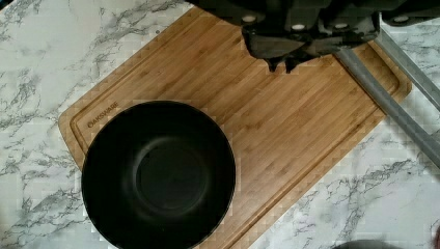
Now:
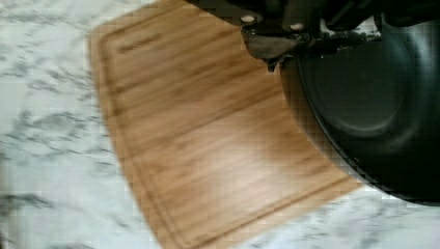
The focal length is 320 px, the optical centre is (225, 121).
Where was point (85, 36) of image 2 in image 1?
[58, 122]
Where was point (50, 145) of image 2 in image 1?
[54, 223]
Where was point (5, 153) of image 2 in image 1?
[18, 242]
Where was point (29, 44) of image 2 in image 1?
[13, 143]
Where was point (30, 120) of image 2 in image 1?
[30, 207]
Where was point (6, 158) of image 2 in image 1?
[20, 246]
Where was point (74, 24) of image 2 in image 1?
[45, 116]
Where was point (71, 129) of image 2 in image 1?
[67, 203]
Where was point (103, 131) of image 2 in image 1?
hidden
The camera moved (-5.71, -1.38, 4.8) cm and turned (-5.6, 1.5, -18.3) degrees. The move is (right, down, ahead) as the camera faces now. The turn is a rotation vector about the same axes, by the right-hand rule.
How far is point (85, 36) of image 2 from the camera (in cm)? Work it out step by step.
In image 1: (58, 122)
Lens distortion: small
Corrected for the turn = (58, 122) rotated by (5.6, -1.5, 18.3) degrees = (59, 36)
Shift in x = 59 - 85 = -26 px
Pixels from centre = 59 - 225 = -166 px
Depth = (focal length · move right - pixels from centre · move ahead) / shift = (320 · (-5.71) - (-166) · 4.8) / (-26) = (-1827.2 - (-796.8)) / (-26) = -1030.4 / (-26) = 39.6 cm
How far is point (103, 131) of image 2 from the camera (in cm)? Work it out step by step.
In image 1: hidden, so can't triangulate
Estimated depth ≈ 37.5 cm
